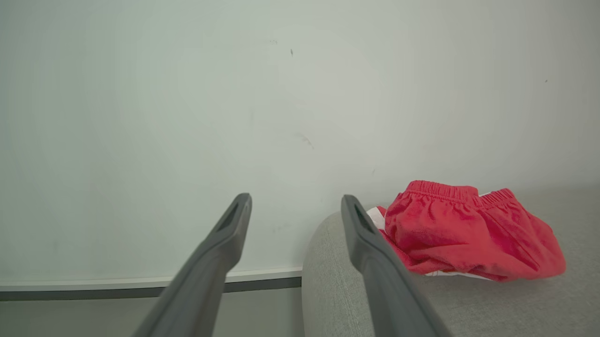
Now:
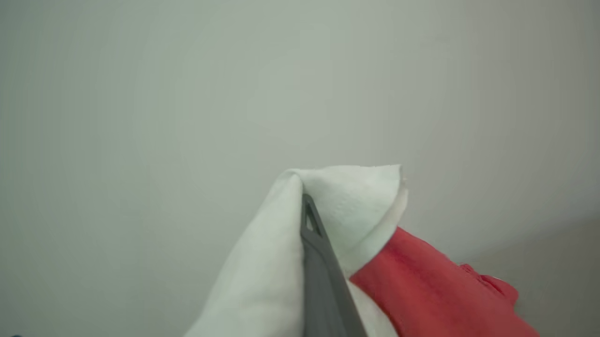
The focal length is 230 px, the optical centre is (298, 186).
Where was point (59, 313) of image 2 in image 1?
out of view
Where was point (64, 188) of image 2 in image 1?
out of view
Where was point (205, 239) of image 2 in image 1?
[156, 105]
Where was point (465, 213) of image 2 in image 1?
[473, 148]
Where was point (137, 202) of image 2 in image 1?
[58, 29]
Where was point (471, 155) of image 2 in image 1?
[509, 80]
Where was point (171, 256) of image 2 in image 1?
[108, 119]
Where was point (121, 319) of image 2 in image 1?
[41, 190]
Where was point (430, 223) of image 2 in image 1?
[433, 150]
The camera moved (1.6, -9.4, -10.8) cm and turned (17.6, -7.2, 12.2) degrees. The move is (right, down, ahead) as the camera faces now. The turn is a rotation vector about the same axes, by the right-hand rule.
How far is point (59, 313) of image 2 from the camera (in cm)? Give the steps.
Match in image 1: out of view, so can't triangulate
Depth by eye ~ 60.1 cm
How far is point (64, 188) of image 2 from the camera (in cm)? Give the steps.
Match in image 1: out of view, so can't triangulate
Depth by eye ~ 56.2 cm
